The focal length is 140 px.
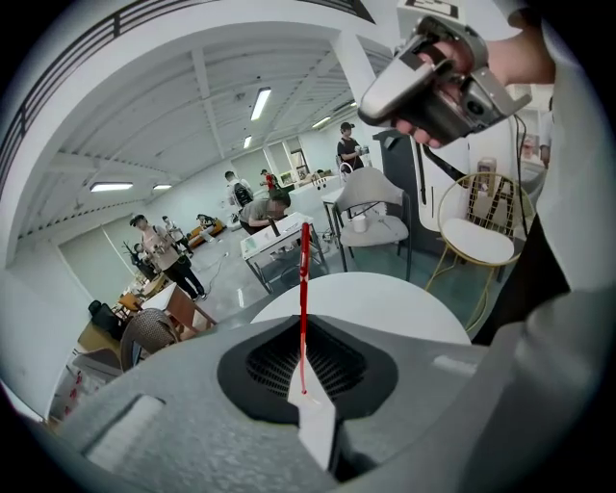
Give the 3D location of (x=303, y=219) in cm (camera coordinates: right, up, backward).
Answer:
(-1.1, 23.9, -136.8)

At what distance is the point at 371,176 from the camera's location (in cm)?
100.2

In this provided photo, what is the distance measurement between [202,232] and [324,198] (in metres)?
5.275

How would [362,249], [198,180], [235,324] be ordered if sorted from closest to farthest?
[235,324] < [362,249] < [198,180]

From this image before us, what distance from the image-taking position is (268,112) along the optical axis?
292.1cm

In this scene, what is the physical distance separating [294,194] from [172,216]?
16.185 feet

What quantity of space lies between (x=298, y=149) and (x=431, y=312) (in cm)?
602.1

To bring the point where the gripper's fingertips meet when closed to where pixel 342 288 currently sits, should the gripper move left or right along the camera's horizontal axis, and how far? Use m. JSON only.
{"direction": "right", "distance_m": 0.093}

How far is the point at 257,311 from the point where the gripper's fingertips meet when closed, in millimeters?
1341

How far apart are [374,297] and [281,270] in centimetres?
119.3

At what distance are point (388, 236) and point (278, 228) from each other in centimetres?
93.8

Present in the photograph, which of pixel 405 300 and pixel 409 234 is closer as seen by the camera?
pixel 405 300

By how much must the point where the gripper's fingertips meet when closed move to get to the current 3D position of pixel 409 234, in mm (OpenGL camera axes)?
(650, 114, -687)

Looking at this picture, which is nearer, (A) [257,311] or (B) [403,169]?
(B) [403,169]

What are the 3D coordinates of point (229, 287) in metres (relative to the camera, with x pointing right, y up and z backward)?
(-1.262, -0.729, -2.230)

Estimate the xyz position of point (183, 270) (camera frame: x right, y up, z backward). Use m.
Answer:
(-1.982, -0.426, -1.952)

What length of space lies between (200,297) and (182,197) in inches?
177.56

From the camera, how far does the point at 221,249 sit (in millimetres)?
3860

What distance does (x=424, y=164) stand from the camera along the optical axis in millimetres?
775

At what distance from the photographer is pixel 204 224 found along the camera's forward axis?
505.4 cm

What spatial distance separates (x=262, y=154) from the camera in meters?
4.898

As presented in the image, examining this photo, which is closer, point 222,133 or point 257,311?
point 257,311

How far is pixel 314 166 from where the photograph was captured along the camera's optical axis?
16.838 ft

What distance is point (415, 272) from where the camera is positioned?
3.262 ft

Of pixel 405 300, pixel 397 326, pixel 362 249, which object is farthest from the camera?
pixel 362 249

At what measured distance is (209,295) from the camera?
221.4 cm

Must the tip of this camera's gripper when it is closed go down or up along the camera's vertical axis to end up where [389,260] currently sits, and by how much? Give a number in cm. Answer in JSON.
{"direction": "down", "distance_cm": 9.7}
